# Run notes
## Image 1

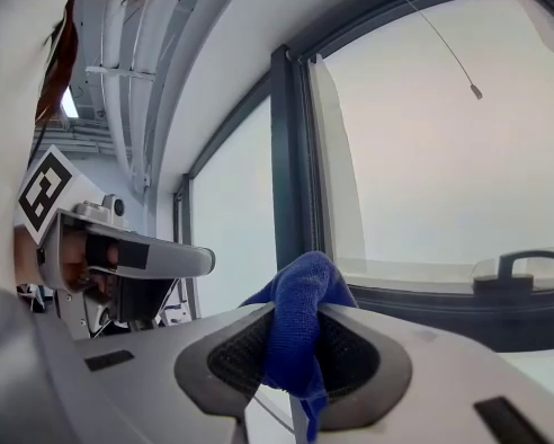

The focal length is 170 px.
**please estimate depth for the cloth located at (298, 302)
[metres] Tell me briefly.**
About 0.090 m.

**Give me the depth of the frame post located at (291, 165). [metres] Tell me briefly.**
Maybe 0.438 m.

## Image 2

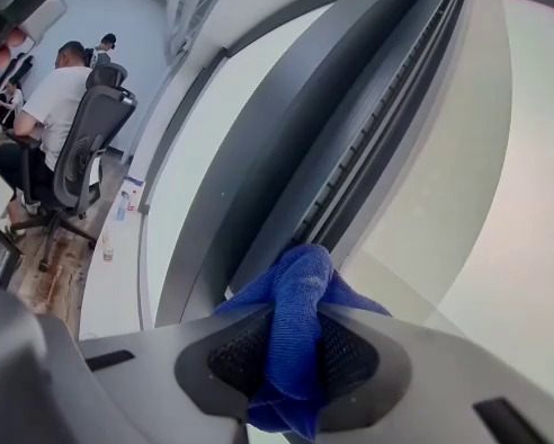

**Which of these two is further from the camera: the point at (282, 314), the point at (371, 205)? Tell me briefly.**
the point at (371, 205)

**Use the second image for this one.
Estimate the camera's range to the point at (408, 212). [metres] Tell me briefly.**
Roughly 0.126 m.

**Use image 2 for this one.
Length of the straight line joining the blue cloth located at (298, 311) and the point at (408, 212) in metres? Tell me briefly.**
That's roughly 0.126 m.

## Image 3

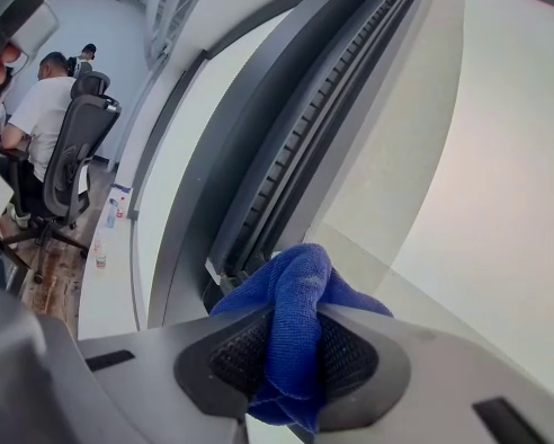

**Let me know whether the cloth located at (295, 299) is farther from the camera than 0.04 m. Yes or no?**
yes

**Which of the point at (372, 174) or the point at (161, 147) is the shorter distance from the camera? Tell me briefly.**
I'd say the point at (372, 174).

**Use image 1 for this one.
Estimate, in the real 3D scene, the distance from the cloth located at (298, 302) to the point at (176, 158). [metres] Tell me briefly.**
1.686 m or so.

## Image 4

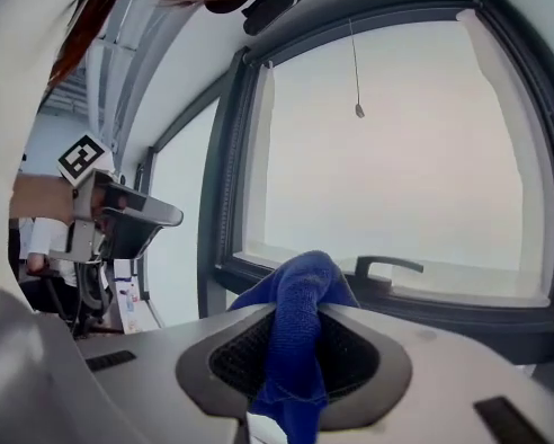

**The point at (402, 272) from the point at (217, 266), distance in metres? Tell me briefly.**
Estimated: 0.487 m.

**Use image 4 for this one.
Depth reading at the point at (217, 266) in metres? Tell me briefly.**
0.508 m, roughly.

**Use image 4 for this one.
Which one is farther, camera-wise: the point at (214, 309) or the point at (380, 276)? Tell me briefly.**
Farther: the point at (214, 309)

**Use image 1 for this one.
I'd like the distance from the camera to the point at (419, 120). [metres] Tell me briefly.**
0.268 m or so.

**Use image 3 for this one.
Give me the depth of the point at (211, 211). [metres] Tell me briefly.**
Roughly 0.153 m from the viewpoint.

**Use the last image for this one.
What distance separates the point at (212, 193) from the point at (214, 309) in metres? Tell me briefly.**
About 0.374 m.

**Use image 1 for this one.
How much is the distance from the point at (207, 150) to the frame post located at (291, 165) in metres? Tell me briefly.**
They're about 1.068 m apart.

